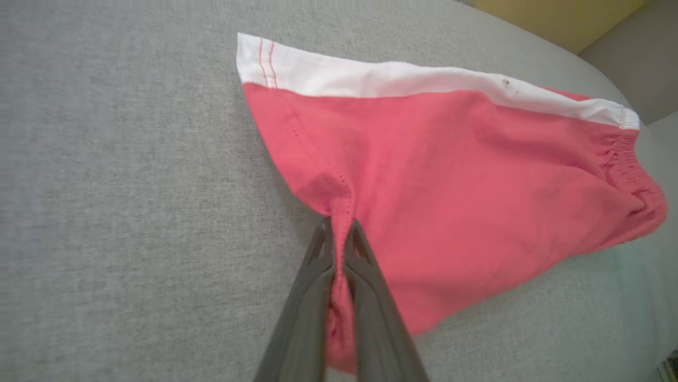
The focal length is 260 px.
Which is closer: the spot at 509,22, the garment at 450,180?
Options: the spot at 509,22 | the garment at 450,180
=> the garment at 450,180
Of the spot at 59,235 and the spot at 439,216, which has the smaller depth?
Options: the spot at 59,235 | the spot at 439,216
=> the spot at 59,235
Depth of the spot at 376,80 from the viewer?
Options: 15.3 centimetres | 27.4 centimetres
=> 15.3 centimetres
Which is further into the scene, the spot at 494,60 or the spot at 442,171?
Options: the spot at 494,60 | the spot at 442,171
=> the spot at 494,60
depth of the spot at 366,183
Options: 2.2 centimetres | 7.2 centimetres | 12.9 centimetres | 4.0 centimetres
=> 12.9 centimetres
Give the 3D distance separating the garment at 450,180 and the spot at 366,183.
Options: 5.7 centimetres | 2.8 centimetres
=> 5.7 centimetres
